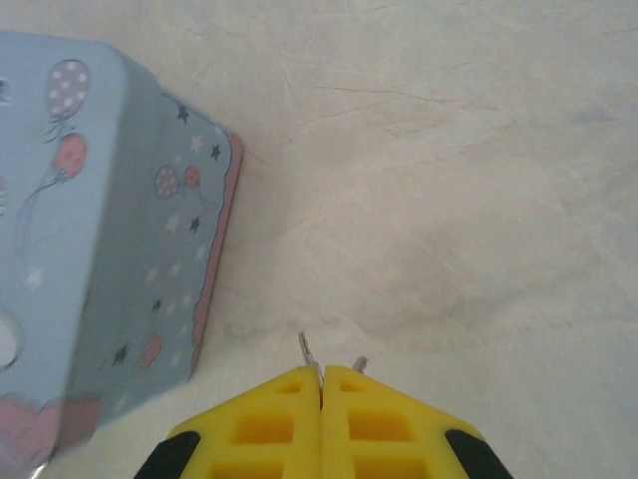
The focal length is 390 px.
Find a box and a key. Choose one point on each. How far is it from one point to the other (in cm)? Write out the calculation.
Box: pixel (91, 250), depth: about 10.7 cm
Key: pixel (307, 349), depth: about 16.8 cm
Difference in the image plane: about 7.3 cm
Depth difference = 16.8 - 10.7 = 6.1 cm
Total distance = sqrt(difference in the image plane^2 + depth difference^2) = sqrt(7.3^2 + 6.1^2) = 9.5 cm
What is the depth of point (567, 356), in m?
0.144
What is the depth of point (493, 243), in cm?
15.1
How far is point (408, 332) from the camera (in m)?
0.159
